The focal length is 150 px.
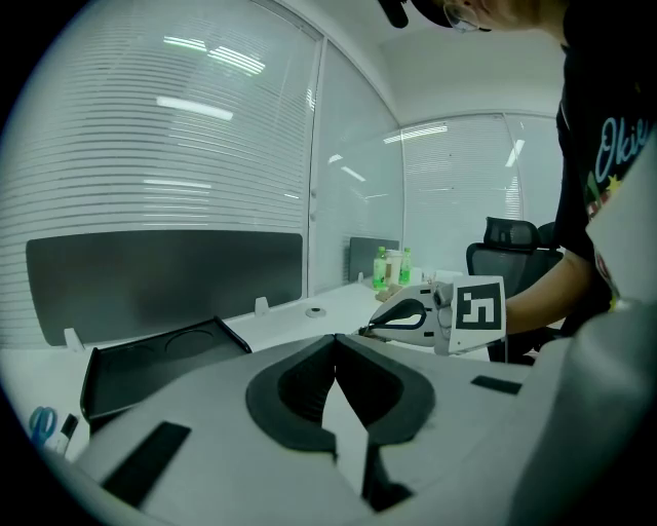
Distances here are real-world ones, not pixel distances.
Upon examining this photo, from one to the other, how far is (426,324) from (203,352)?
0.327 meters

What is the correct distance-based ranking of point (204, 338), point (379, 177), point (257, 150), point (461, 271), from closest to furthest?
point (204, 338)
point (257, 150)
point (379, 177)
point (461, 271)

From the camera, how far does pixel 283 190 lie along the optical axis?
50.2 centimetres

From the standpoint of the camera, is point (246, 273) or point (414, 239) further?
point (414, 239)

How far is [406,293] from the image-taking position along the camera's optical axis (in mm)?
229

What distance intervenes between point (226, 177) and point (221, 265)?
24.8 cm

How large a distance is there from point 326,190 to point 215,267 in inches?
20.74

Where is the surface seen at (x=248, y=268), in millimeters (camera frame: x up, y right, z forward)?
(-29, -232, 406)

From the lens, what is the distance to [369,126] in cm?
88.8

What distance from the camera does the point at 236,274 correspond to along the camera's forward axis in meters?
0.380

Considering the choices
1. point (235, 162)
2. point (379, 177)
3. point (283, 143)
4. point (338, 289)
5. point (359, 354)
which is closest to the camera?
point (359, 354)

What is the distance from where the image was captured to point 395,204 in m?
1.317

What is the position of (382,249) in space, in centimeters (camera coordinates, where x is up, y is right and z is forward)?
(4.4, 24.2, 71.2)

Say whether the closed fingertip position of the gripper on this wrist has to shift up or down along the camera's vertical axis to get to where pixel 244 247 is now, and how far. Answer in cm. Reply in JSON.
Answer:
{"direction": "up", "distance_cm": 8.4}

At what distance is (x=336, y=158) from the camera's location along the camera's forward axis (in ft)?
2.205

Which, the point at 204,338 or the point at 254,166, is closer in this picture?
the point at 204,338

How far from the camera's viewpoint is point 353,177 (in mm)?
790

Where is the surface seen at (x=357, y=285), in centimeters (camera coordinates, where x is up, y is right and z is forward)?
(-14.3, 14.1, 81.2)

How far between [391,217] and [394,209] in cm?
12.4

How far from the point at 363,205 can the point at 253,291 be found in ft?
2.488

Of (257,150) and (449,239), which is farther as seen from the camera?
(449,239)

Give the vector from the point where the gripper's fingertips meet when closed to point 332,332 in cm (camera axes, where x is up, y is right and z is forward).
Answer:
(-14.0, -0.6, 27.1)

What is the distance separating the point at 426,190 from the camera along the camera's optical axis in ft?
4.463

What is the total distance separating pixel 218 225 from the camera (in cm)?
36.3

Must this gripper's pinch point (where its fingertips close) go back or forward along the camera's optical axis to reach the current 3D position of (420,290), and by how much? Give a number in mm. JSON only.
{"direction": "forward", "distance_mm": 107}

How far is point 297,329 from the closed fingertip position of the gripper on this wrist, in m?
0.321

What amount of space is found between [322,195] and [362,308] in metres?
0.483
